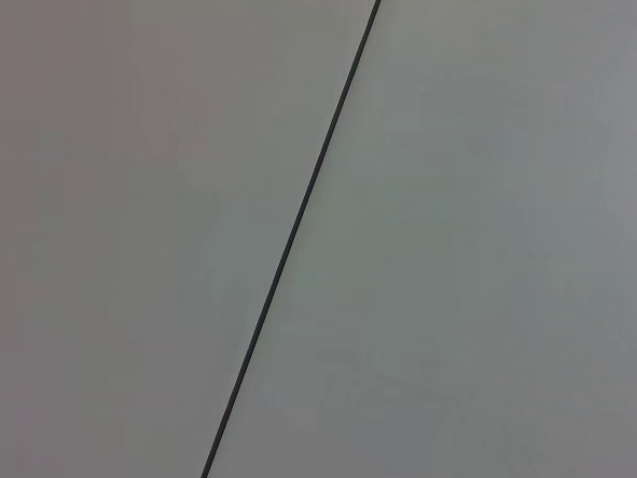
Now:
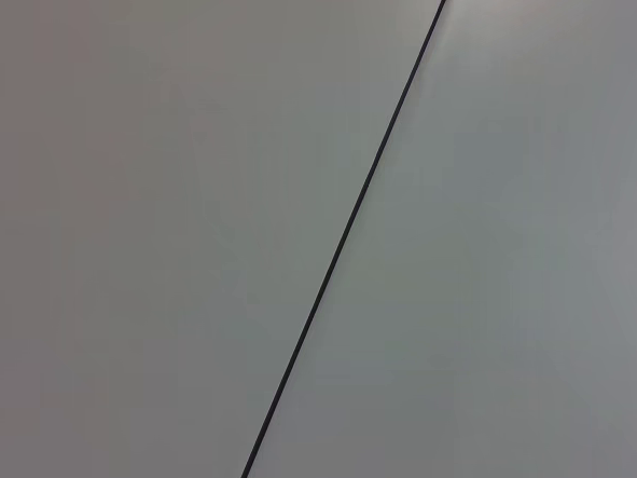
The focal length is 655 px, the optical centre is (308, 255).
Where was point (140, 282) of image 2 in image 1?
[130, 168]
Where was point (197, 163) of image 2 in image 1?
[178, 43]
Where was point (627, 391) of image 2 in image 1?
[633, 245]
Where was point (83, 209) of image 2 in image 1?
[65, 98]
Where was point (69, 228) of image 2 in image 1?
[52, 118]
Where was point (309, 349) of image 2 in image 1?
[307, 226]
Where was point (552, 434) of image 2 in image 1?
[555, 292]
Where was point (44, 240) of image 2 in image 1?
[29, 131]
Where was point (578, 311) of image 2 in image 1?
[581, 169]
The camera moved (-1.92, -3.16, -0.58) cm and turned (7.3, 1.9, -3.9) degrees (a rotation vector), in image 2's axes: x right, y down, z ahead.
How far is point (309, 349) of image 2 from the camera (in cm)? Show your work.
Match in image 1: (307, 226)
Lens distortion: small
Corrected for the turn = (307, 226) rotated by (-7.3, -1.9, 3.9) degrees = (284, 309)
Shift in y = 309 - 349 = -40 px
Pixels from centre = 309 - 255 = 54 px
Depth = (focal length · move down - pixels from centre · move ahead) / shift = (655 · (-3.16) - 54 · (-0.58)) / (-40) = (-2069.8 - (-31.32)) / (-40) = -2038.48 / (-40) = 51.0 cm
